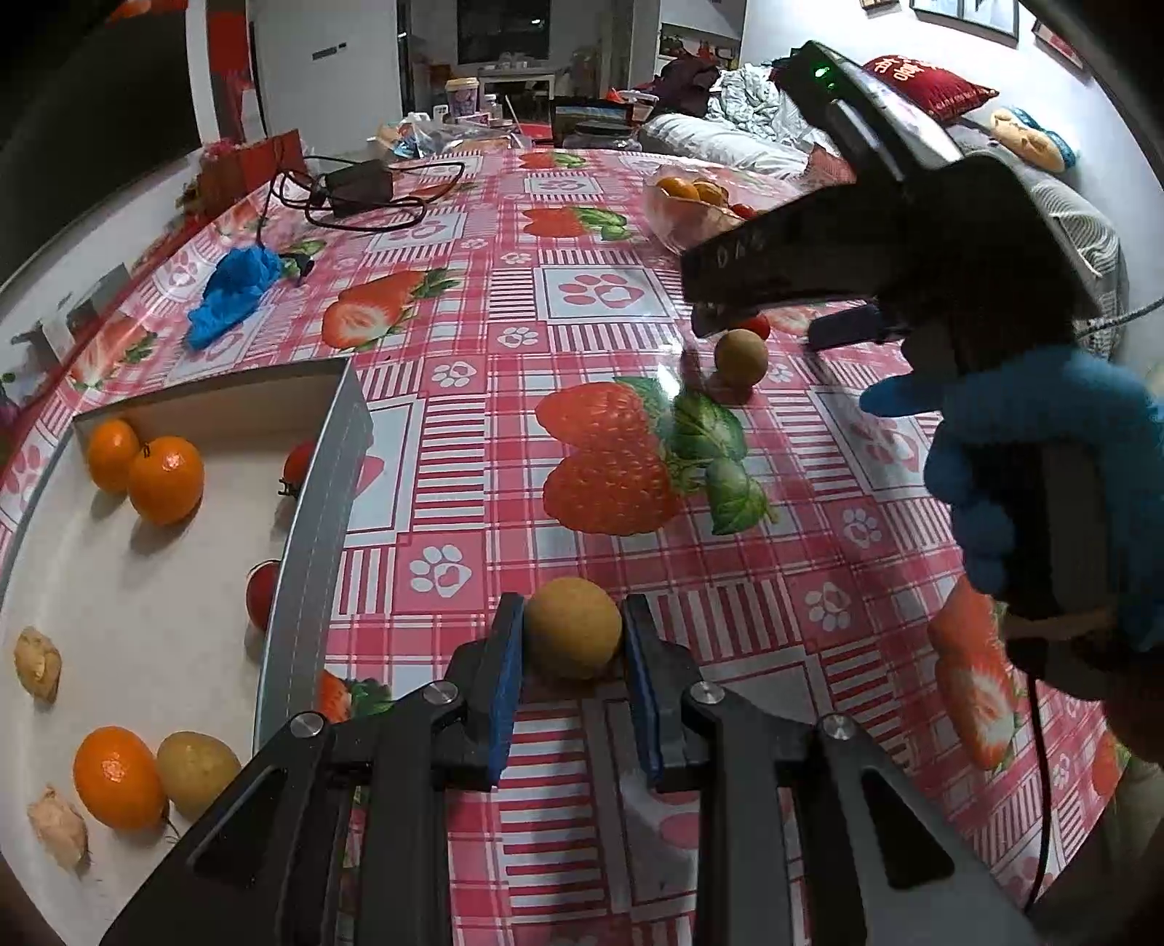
> Need depth of the white tray at pixel x=313, y=510 from the camera. [mm] Return JSON.
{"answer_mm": 113}
> Need depth of the round tan fruit at pixel x=573, y=635 from the camera. [mm] Return JSON.
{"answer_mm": 99}
> Need depth of the counter at pixel x=510, y=306 from the camera. [mm] Return JSON.
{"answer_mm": 221}
> Is the round tan fruit at pixel x=573, y=635's width bigger than 10 mm? Return JSON.
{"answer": true}
> How far off is the white tray at pixel x=313, y=510 from the counter at pixel x=510, y=306, in mm? Return JSON.
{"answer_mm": 156}
